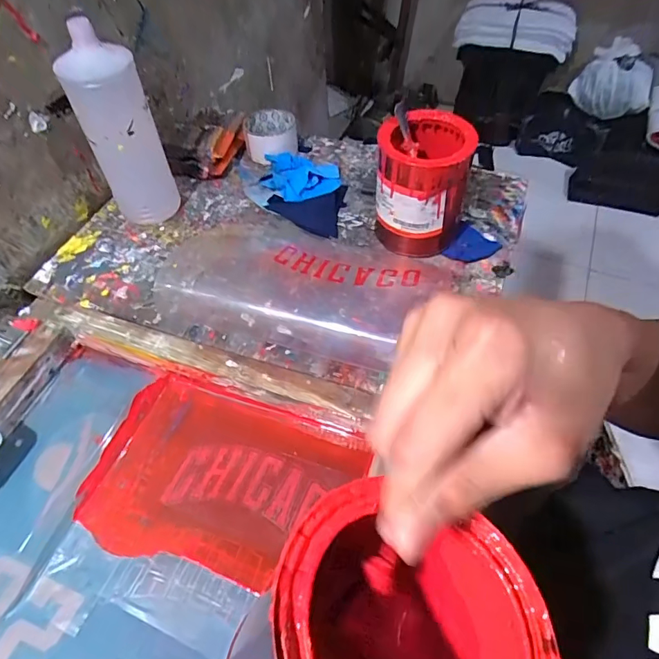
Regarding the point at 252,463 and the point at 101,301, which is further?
the point at 101,301

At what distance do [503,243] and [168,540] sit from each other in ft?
1.673

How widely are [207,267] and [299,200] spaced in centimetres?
16.6

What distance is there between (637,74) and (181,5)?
151.7 centimetres

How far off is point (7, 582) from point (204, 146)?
564mm

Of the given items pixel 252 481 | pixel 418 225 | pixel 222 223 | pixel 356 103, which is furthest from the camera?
pixel 356 103

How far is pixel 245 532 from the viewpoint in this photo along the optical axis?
0.408 meters

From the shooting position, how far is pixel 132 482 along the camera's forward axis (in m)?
0.436

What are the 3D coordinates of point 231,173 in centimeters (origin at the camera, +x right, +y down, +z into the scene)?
(-14.9, -23.9, 71.8)

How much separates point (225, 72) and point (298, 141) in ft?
0.767

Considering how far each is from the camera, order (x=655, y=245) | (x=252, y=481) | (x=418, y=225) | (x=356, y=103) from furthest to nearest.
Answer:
(x=356, y=103) → (x=655, y=245) → (x=418, y=225) → (x=252, y=481)

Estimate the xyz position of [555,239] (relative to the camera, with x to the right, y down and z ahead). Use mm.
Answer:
(710, -282, 1453)

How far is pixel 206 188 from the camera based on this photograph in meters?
0.703

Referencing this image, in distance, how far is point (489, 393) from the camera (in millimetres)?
150

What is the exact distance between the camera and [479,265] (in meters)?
0.585

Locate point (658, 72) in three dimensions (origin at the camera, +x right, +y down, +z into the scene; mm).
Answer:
(1084, -845, 1514)

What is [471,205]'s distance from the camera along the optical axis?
2.137 ft

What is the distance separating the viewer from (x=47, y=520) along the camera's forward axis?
0.423 meters

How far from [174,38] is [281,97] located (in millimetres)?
416

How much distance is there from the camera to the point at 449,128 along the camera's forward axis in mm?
549

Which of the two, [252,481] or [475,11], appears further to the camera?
[475,11]

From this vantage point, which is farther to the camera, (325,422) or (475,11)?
(475,11)

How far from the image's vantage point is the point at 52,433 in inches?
18.57
